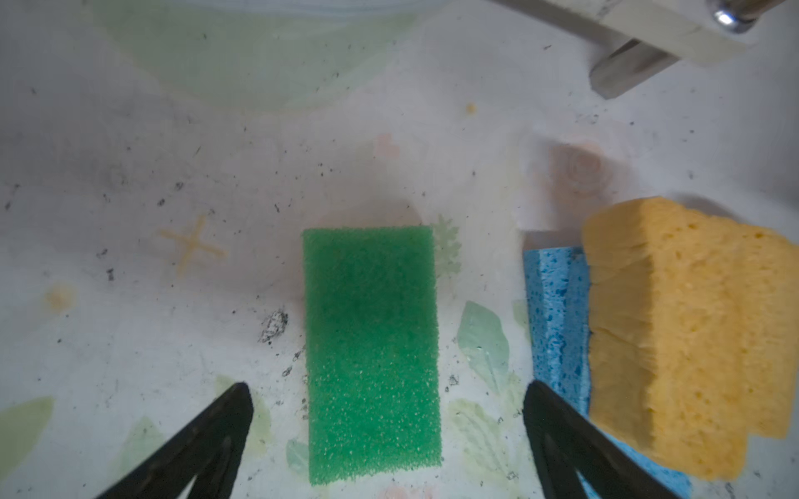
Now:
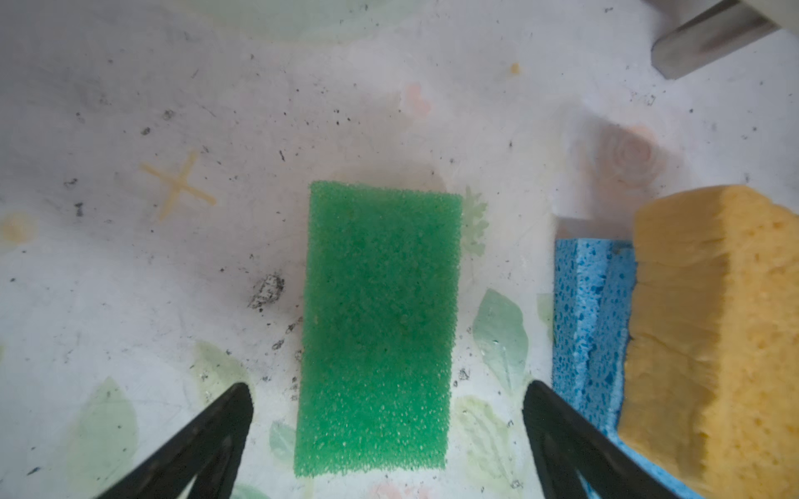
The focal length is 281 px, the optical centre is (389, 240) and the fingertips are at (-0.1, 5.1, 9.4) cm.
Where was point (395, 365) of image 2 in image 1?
[389, 379]
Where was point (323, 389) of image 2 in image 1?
[328, 406]
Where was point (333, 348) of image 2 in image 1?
[333, 370]
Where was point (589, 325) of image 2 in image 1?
[557, 325]
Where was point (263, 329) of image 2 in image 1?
[273, 360]
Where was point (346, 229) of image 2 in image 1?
[336, 267]
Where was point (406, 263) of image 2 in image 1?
[390, 289]
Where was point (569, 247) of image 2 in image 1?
[534, 257]
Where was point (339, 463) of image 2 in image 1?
[348, 470]
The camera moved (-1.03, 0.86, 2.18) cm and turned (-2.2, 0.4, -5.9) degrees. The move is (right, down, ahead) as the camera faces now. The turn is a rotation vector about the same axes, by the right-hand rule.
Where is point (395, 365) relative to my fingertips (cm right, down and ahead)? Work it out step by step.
In image 1: (389, 379)
Lens distortion: small
Without the rotation = (389, 379) rotated by (2.2, -0.4, 5.9) degrees = (374, 365)
Disparity in x = 374 − 395 = -21 px
Pixels from centre = 374 − 389 = -15 px
Depth = (focal length × move right − pixels from centre × move ahead) ÷ disparity = (281 × (-1.03) − (-15) × 2.18) ÷ (-21) = (-289.43 − (-32.7)) ÷ (-21) = -256.73 ÷ (-21) = 12.2 cm
Right of the camera ≈ 0.3 cm
Down from the camera ≈ 5.1 cm
From the fingertips = (right, down, depth) − fingertips = (0.3, 5.1, 12.2) − (-0.1, 5.1, 9.4) = (0.4, 0.0, 2.8) cm
Between the fingers? no
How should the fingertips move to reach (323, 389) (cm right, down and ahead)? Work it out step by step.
In image 1: (328, 406)
Lens distortion: small, but non-square pixels can throw off triangulation
Depth by eye ≈ 11.0 cm
Right of the camera ≈ -2.6 cm
Down from the camera ≈ 5.4 cm
From the fingertips = (right, down, depth) − fingertips = (-2.6, 5.4, 11.0) − (-0.1, 5.1, 9.4) = (-2.5, 0.3, 1.6) cm
Between the fingers? maybe
